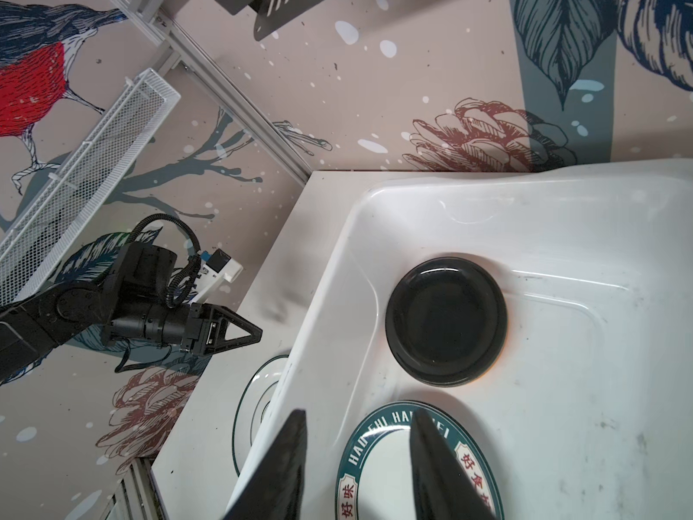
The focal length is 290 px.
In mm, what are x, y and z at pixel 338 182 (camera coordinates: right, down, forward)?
(-15, -166, 667)

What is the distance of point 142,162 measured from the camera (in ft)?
1.894

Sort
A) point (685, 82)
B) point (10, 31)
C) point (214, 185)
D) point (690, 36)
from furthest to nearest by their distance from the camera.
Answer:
point (214, 185), point (10, 31), point (685, 82), point (690, 36)

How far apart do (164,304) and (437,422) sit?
0.391 metres

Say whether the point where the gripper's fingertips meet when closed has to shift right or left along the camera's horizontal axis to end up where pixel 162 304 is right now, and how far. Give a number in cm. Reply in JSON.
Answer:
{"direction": "left", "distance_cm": 26.5}

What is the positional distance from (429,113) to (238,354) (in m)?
0.551

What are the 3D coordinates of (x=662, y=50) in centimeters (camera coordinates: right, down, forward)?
(28.1, -17.4, 24.4)

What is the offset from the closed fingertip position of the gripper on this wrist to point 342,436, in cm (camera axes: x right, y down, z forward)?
(-0.7, 15.7, 27.3)

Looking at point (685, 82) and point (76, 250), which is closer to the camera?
point (685, 82)

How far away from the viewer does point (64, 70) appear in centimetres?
48.6

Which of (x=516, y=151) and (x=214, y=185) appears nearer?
(x=516, y=151)

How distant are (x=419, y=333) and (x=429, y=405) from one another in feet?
0.256

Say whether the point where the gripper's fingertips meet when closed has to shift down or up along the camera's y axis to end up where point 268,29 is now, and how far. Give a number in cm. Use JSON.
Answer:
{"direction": "up", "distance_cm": 22.5}

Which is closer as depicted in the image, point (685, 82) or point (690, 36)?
point (690, 36)

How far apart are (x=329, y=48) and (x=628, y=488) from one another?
56.5 cm

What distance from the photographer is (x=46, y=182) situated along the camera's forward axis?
0.497 metres

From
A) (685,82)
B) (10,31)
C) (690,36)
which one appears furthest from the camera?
(10,31)

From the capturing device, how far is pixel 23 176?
0.480 m

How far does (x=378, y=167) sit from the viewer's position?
621 mm

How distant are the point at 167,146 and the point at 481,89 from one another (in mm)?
580

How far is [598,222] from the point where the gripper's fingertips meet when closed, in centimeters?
26.6

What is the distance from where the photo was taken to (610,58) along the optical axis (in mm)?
269

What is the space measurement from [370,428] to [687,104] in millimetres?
458

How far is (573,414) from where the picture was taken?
0.885ft

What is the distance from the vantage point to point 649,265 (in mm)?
246

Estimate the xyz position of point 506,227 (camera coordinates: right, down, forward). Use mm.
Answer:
(169, -32, 300)

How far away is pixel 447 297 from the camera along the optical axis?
1.211 feet
